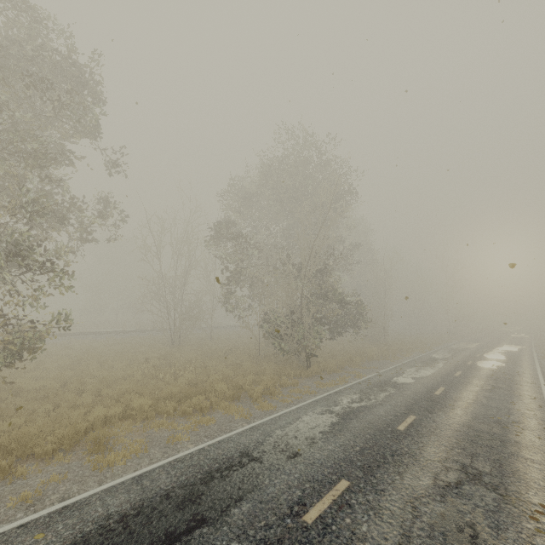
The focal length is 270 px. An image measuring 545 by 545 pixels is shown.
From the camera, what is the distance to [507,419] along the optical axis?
9500mm

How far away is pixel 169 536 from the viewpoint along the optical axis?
14.0 feet

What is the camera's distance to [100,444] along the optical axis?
7156 millimetres

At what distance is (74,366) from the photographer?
1533 cm

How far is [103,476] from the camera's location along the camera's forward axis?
241 inches

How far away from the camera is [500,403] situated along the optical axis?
36.6 ft

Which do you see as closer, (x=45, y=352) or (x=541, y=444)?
(x=541, y=444)

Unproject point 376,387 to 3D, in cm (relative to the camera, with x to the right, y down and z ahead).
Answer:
(501, 550, 1309)

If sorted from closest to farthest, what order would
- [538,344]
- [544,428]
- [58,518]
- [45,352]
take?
[58,518], [544,428], [45,352], [538,344]

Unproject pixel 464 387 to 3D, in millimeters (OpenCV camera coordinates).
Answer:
(9381, 5595, 13312)

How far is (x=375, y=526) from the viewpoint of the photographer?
15.0 feet

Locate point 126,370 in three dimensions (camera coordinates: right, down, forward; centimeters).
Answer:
(-801, 535, 1495)

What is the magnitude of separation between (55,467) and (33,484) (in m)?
0.66

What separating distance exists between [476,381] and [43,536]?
1785 cm

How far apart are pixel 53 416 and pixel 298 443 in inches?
321

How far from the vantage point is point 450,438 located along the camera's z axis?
787 cm

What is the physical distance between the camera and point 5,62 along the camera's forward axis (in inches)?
376

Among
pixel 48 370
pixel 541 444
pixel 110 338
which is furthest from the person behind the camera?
pixel 110 338

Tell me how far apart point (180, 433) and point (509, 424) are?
1065cm

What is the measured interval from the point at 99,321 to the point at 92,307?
338 cm

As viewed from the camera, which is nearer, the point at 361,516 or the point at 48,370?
the point at 361,516

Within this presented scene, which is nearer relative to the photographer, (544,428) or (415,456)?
(415,456)
